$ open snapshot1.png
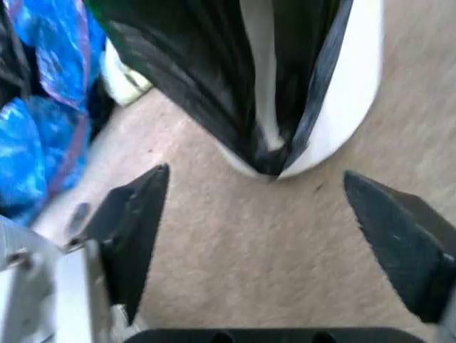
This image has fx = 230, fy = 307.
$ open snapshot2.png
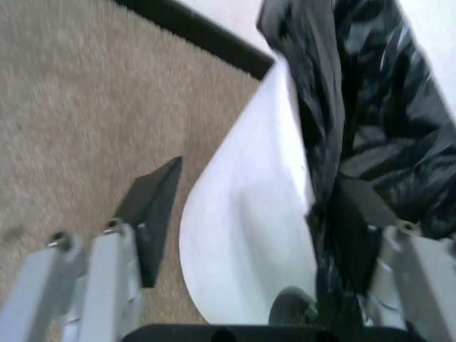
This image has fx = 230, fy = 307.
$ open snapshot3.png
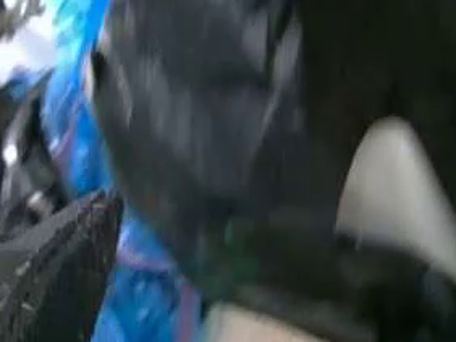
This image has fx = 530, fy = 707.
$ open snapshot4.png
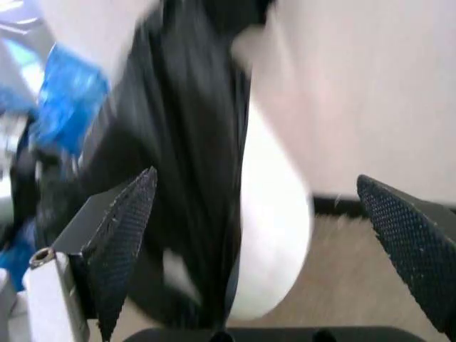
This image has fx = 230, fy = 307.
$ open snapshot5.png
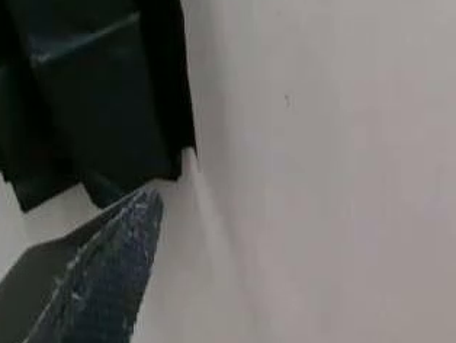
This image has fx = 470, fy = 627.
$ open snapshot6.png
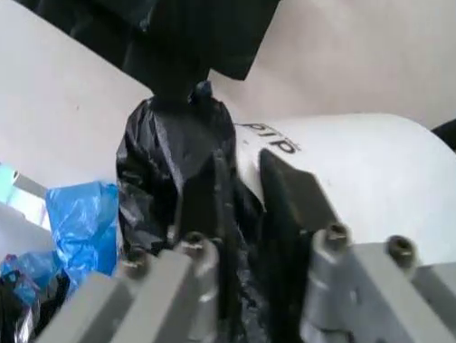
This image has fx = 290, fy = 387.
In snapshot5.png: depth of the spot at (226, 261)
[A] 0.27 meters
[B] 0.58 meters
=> [B]
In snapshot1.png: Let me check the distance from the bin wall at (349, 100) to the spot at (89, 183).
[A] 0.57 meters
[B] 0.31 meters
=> [A]
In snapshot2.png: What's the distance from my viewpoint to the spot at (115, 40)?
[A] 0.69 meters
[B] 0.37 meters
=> [B]
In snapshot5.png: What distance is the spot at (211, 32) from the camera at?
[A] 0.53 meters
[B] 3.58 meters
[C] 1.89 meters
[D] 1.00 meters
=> [A]
